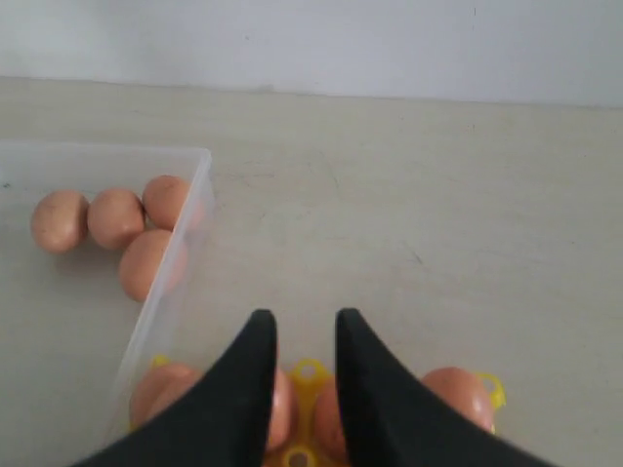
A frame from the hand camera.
Which one's nearer, point (594,347) or point (533,149)?
A. point (533,149)
B. point (594,347)
Answer:
B. point (594,347)
At what distance from the camera does point (318,307) appear?
A. 36 centimetres
B. 58 centimetres
Answer:
A. 36 centimetres
Distance of point (58,103) relative to point (594,347)?
A. 58 centimetres
B. 27 centimetres
Answer:
A. 58 centimetres
Point (336,58) vs point (405,351), which is nearer the lens?
A. point (336,58)
B. point (405,351)
Answer:
B. point (405,351)
Kindly provide the distance between point (336,58) and point (405,351).
A. 20 centimetres
B. 31 centimetres
Answer:
B. 31 centimetres
Need the farther of point (58,103) and point (242,445) from the camera.
A. point (242,445)
B. point (58,103)
Answer:
B. point (58,103)
